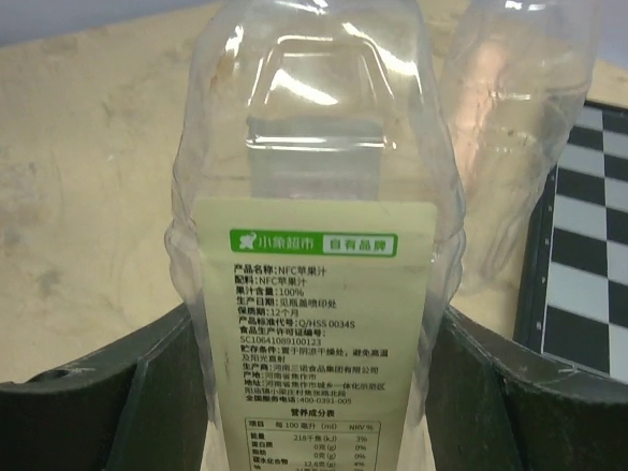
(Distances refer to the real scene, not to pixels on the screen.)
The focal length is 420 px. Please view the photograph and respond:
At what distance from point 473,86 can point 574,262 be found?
15.8 centimetres

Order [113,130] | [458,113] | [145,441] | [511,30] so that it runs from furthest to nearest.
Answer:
[113,130] > [458,113] > [511,30] > [145,441]

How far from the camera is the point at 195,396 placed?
11.6cm

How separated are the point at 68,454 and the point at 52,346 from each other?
23.1 centimetres

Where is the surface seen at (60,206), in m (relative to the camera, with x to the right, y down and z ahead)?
(-0.198, -0.023, 0.330)

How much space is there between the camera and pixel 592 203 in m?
0.308

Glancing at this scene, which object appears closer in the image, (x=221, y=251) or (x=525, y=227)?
(x=221, y=251)

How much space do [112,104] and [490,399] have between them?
448mm

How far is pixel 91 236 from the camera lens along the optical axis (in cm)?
31.0

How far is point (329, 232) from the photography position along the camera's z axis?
86 millimetres

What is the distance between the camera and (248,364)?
0.325 ft

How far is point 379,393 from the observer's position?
102 mm

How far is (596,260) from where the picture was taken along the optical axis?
27.2 centimetres

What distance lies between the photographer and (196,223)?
0.284 feet

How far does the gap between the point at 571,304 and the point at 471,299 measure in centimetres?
5.8

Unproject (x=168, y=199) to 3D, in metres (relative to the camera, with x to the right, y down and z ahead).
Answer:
(-0.115, -0.029, 0.335)

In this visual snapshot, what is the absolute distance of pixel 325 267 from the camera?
3.49 inches

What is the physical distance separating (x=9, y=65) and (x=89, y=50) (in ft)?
0.280

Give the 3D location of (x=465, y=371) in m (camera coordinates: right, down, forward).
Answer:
(0.033, 0.030, 0.091)

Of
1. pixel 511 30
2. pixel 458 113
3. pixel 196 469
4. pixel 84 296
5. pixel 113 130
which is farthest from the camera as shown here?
pixel 113 130

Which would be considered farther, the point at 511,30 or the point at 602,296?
the point at 602,296

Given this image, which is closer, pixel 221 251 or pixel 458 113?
pixel 221 251

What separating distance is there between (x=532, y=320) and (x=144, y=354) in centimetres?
22.7
